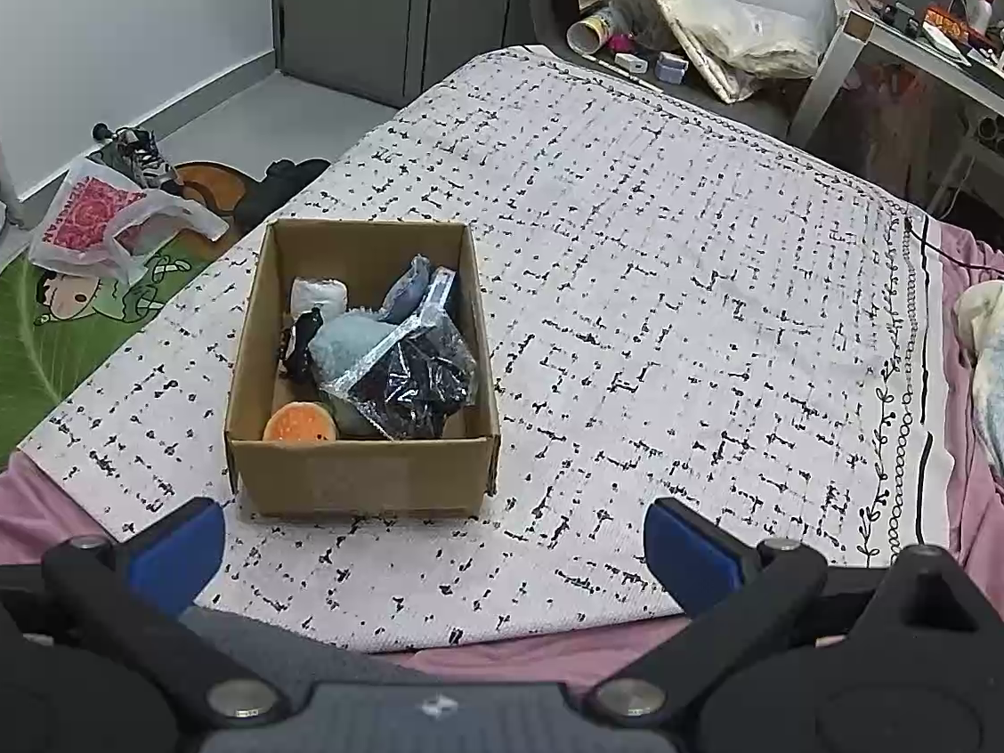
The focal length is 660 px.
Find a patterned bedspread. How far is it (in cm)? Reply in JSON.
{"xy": [667, 305], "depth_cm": 57.0}
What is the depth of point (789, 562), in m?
0.09
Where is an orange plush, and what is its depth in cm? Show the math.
Position in the image: (299, 423)
Opposite edges: (266, 423), (335, 423)
Size in pixels = 335 - 266 = 69 px
Actual size ≈ 4.6 cm
Depth = focal length × actual size / size in pixels = 660 × 4.6 / 69 = 44.0 cm
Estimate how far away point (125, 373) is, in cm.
47.0
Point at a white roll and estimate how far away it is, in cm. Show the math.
Position in the image: (317, 294)
Opposite edges: (289, 298), (347, 300)
Size in pixels = √((347 - 289)² + (300 - 298)²) = 58 px
Actual size ≈ 4.5 cm
Depth = focal length × actual size / size in pixels = 660 × 4.5 / 58 = 51.2 cm
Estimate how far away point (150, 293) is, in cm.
115.0
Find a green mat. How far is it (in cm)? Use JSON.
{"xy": [26, 341], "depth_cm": 105.4}
